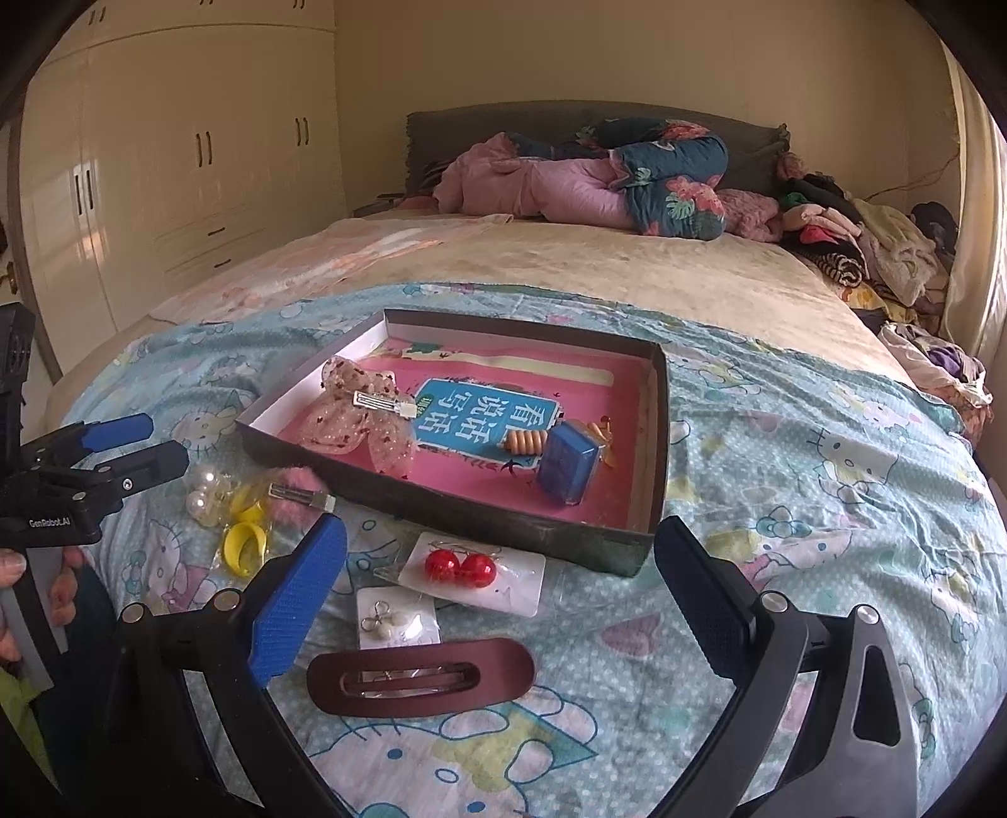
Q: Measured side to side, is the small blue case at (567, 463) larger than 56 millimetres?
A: no
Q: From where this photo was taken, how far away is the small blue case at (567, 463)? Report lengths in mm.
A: 218 millimetres
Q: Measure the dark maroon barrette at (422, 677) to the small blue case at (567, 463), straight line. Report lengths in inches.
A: 5.4 inches
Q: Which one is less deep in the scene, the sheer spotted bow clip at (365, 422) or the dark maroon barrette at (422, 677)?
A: the dark maroon barrette
